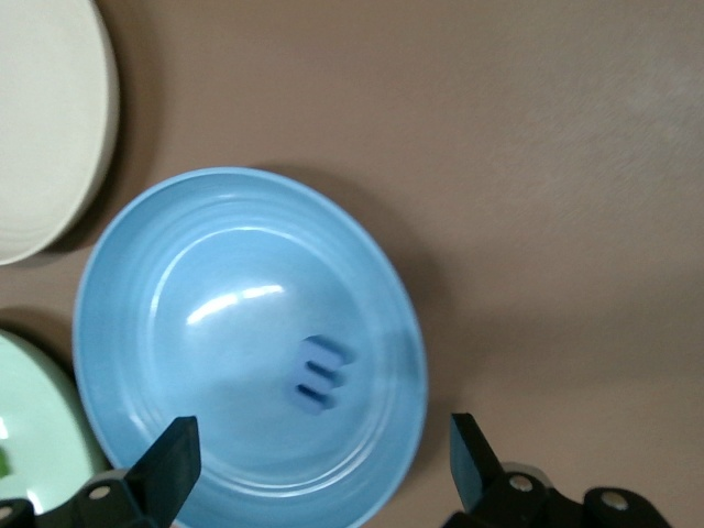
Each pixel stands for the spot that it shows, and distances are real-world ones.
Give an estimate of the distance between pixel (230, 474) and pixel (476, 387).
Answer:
~14.5 cm
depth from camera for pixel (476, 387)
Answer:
~20.1 cm
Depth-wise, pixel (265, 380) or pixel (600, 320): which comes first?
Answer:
Pixel (600, 320)
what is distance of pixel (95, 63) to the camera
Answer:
~23.9 cm
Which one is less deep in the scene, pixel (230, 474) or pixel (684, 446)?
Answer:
Pixel (684, 446)
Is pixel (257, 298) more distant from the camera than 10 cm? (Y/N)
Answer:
Y
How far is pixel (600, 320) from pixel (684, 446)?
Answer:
~6.3 cm
